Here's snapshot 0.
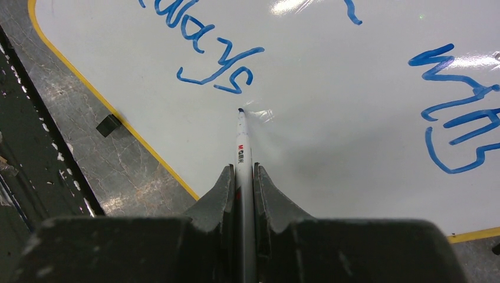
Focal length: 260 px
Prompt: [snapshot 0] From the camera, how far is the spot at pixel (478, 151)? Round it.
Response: approx. 0.15 m

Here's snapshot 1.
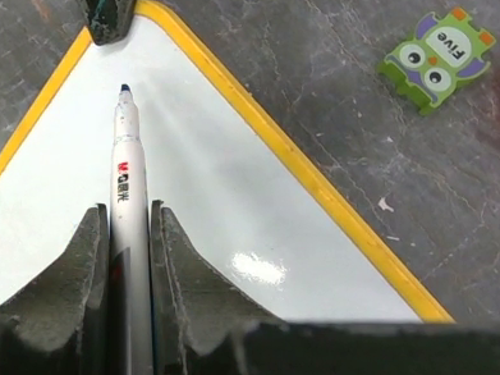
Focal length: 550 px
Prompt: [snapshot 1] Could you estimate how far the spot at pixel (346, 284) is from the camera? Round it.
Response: approx. 0.18 m

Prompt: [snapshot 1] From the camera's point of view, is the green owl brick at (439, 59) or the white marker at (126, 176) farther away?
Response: the green owl brick

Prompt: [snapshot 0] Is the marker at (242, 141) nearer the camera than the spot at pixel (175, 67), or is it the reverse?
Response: the marker at (242, 141)

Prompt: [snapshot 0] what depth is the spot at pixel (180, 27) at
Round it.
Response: approx. 0.17 m

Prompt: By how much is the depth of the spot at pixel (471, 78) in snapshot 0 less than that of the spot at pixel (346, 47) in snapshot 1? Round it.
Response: 0.29 m

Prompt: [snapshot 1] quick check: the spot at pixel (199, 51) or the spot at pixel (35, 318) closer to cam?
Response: the spot at pixel (35, 318)

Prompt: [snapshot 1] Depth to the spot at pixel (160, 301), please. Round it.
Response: approx. 0.09 m

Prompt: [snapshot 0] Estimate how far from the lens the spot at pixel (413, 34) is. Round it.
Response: approx. 0.13 m

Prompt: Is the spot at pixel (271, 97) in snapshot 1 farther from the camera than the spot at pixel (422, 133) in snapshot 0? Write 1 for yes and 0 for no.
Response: 1

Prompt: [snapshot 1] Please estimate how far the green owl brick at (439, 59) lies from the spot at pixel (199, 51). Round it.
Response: approx. 0.26 m

